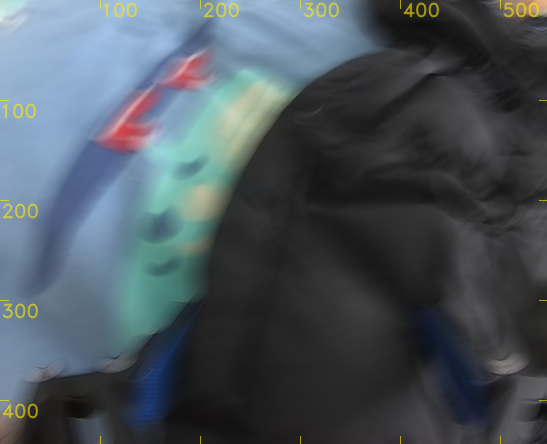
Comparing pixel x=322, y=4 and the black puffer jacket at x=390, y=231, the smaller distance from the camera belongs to the black puffer jacket at x=390, y=231.
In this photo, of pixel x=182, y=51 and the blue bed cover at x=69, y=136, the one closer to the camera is the blue bed cover at x=69, y=136.
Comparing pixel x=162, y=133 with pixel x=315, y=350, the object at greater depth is pixel x=162, y=133.
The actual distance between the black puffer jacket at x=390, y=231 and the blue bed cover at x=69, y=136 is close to 17.5 cm.
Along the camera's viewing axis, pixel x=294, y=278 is 11.0 cm out.
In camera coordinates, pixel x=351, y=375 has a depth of 8.9 cm.
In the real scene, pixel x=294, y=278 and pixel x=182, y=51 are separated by 18.5 cm, point to point.
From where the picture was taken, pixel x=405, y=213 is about 12.5 cm away.
